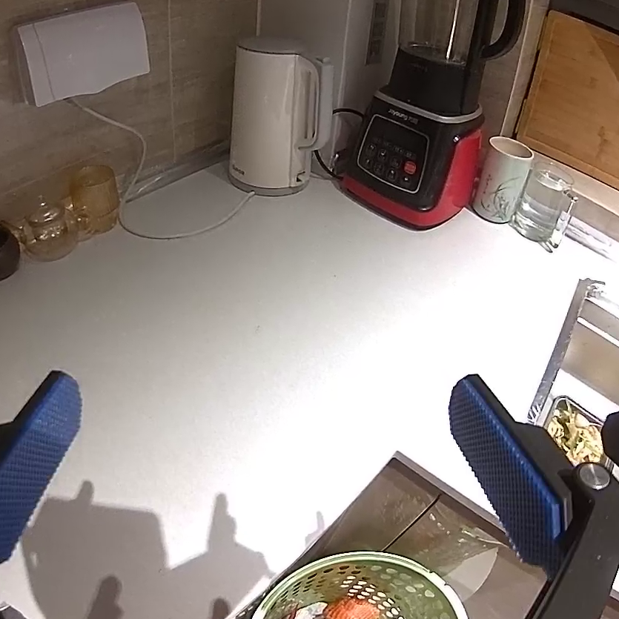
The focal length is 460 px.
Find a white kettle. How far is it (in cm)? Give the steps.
Location: (275, 116)
Edges: (232, 114), (334, 121)
Size in pixels = √((334 − 232)² + (121 − 114)²) = 102 px
Actual size ≈ 17.3 cm
Distance from the camera = focal length × actual size ÷ size in pixels = 460 × 17.3 ÷ 102 = 78.0 cm
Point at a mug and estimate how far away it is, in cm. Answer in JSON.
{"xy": [501, 179], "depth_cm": 72.4}
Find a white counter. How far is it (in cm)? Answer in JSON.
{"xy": [272, 309], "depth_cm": 58.6}
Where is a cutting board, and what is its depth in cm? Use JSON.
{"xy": [616, 109], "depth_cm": 67.9}
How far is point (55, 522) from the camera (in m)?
0.342
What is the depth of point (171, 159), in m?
0.825
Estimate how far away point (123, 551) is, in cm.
33.1
